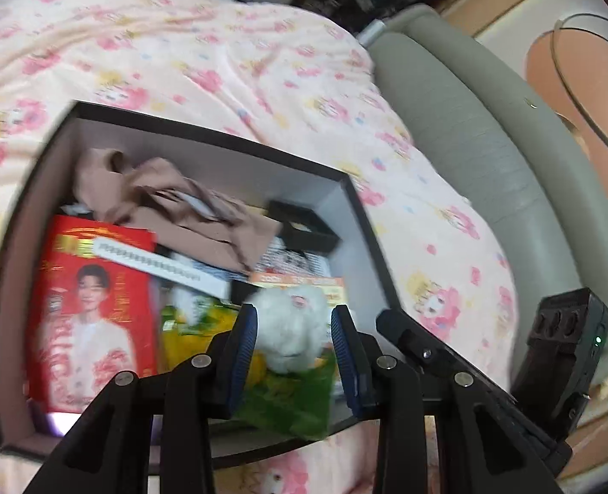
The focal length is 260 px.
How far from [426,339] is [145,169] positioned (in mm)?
236

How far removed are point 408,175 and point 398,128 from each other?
0.698ft

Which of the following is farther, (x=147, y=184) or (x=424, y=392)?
(x=147, y=184)

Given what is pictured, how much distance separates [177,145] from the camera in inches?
7.59

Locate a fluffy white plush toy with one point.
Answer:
(294, 330)

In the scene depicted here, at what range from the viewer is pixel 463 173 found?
1.991 feet

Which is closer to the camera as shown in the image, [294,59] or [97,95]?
[97,95]

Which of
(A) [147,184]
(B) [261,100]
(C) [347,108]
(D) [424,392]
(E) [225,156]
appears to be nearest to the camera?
(D) [424,392]

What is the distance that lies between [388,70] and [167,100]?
883mm

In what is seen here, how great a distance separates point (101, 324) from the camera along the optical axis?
126 millimetres

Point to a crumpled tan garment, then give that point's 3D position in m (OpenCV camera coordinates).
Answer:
(174, 206), at (-0.103, -0.033, 0.191)

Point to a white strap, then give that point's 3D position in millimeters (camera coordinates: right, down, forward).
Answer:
(157, 261), at (-104, 11, 167)

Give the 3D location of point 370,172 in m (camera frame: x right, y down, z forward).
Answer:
(0.116, -0.128, 0.434)

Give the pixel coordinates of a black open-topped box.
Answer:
(191, 131)

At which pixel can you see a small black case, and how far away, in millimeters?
[303,227], 279 millimeters

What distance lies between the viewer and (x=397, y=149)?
0.51 m

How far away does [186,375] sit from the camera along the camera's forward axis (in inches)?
2.70

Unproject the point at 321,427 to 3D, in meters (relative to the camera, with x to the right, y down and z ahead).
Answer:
(0.009, 0.085, 0.103)

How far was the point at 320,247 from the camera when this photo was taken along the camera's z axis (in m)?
0.29

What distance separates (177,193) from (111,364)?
0.14m

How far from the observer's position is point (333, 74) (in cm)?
57.7

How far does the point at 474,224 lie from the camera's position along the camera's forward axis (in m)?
0.43

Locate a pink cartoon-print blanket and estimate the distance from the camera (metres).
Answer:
(217, 47), 0.435 metres
